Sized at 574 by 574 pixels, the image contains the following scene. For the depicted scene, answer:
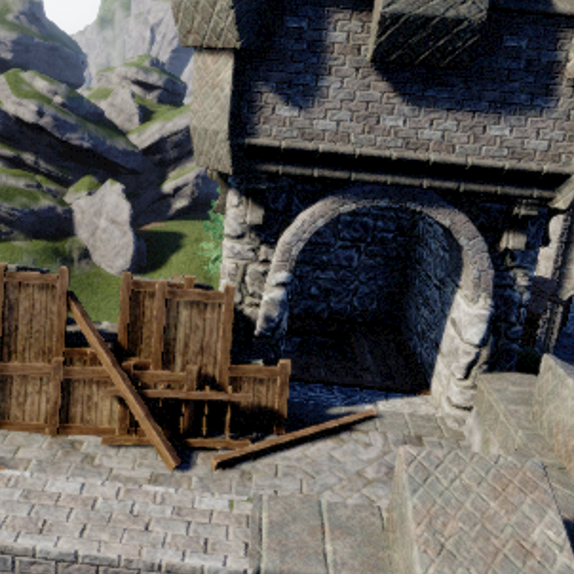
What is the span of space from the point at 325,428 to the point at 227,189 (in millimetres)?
4053

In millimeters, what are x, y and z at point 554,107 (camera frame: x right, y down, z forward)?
(3688, -2541, 8521)

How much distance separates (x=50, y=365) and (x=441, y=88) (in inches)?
270

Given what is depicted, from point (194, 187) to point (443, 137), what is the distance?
192 ft

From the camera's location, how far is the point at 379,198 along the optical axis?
9.13 metres

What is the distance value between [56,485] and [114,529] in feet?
2.98

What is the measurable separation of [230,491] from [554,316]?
1773cm

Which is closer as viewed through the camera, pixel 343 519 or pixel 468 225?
pixel 343 519

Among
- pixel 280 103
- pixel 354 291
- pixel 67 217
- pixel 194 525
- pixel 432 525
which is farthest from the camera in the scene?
pixel 67 217

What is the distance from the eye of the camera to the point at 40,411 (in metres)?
8.90

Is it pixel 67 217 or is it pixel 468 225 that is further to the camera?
pixel 67 217

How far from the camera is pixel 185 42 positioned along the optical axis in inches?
334

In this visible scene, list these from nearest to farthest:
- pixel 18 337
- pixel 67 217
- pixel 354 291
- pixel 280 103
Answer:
pixel 280 103, pixel 18 337, pixel 354 291, pixel 67 217

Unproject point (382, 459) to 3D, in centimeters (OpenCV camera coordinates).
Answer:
(138, 247, 943)

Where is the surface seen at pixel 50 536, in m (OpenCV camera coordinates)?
(-2.21, 2.27, 5.76)

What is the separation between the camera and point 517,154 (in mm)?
8739

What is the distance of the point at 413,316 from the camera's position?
1323 cm

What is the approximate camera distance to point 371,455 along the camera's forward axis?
9.50 meters

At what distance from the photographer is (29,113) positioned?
56.7m

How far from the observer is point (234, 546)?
5.99m

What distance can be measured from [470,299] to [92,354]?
5856mm

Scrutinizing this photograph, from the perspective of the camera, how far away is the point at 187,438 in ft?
29.9
